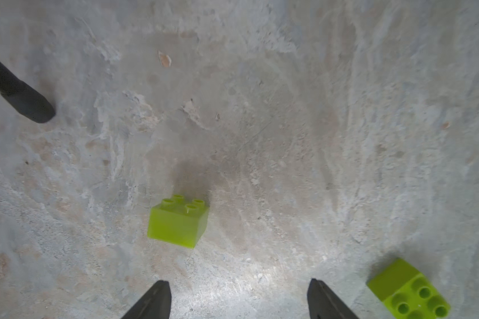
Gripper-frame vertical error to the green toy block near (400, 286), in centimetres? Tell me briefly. Move 3.0 cm down.
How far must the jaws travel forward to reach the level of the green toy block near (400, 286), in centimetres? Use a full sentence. The forward distance from the fingertips along the gripper's axis to the green toy block near (400, 286) is 2.3 cm.
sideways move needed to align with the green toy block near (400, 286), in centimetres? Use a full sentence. In the left-right direction, the green toy block near (400, 286) is displaced from the claw by 10.9 cm to the right.
